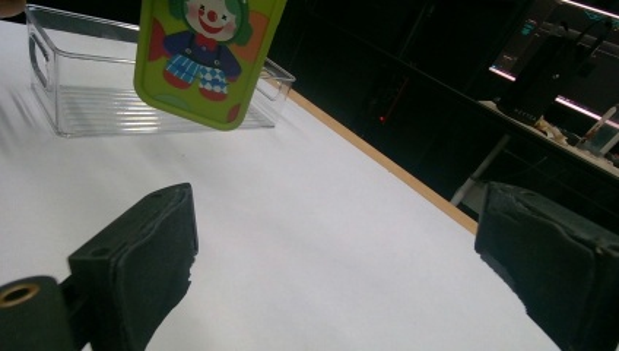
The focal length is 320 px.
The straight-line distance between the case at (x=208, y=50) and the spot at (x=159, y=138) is 22 cm.
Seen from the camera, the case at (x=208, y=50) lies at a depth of 12 cm.
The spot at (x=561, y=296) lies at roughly 6 cm from the camera.
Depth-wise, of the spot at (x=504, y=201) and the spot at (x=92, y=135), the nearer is the spot at (x=504, y=201).
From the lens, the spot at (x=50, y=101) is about 26 cm away.
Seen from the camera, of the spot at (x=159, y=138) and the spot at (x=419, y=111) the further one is the spot at (x=419, y=111).
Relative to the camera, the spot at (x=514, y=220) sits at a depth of 7 cm.
